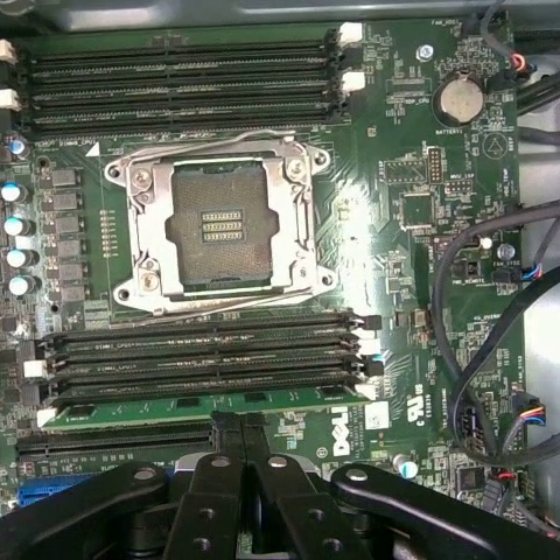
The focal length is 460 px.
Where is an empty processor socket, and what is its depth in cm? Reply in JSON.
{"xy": [219, 219], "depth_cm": 20.9}
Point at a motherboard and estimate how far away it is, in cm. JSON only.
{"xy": [410, 151], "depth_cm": 21.4}
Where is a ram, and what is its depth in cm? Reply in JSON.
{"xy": [152, 408], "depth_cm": 19.6}
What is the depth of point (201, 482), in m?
0.093
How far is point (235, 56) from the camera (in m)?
0.205
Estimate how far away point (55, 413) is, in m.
0.195
